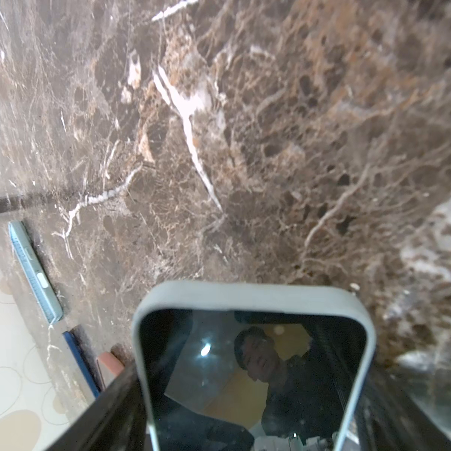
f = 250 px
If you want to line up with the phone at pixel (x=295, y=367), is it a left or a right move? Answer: right
